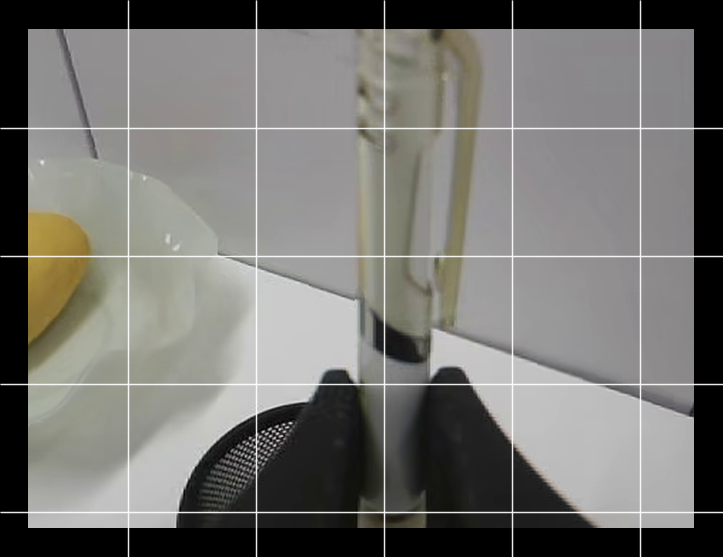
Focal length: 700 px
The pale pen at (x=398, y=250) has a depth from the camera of 3.8 inches.
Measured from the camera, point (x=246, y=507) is 3.2 inches away.
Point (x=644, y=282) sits 14.0 inches from the camera.
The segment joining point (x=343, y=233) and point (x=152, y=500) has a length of 7.3 inches.
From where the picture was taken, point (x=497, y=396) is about 15.4 inches away.
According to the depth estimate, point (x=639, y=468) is 14.0 inches from the camera.
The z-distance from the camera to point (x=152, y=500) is 12.6 inches.
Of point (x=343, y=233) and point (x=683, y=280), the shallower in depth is point (x=683, y=280).
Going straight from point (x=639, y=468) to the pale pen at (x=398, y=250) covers 12.2 inches.
